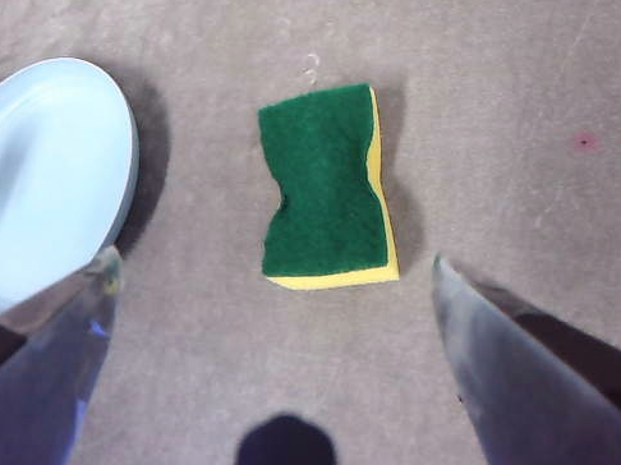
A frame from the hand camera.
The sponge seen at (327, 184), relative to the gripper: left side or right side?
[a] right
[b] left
a

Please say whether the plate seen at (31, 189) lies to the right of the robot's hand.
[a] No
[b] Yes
a

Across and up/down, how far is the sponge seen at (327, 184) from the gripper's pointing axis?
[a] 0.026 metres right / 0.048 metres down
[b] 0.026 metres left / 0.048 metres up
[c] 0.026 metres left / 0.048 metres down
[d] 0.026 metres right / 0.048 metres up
a

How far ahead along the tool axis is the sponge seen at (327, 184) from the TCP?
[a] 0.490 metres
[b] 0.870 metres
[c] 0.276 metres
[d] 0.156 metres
d

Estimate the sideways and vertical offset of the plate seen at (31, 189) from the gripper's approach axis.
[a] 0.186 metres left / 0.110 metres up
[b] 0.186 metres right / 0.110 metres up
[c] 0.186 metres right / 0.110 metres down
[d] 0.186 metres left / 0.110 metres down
d

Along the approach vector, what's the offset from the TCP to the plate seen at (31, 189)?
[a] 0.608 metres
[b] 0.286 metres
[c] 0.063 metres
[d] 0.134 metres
b

